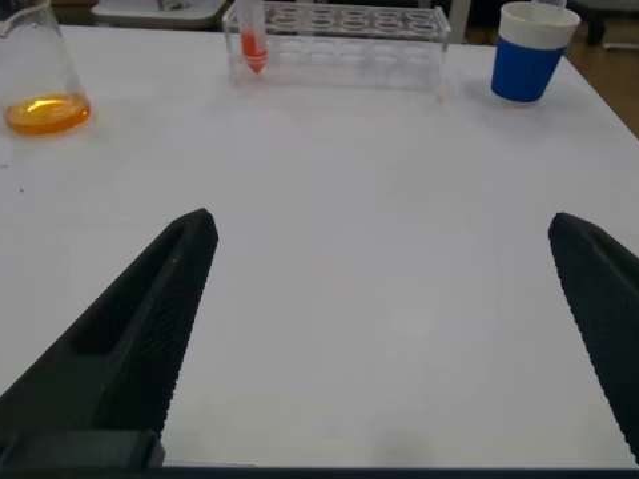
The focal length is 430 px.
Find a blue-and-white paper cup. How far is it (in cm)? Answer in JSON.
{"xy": [523, 37], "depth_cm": 43.7}
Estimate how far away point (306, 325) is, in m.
0.269
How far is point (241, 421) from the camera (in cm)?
22.5
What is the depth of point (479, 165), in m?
0.402
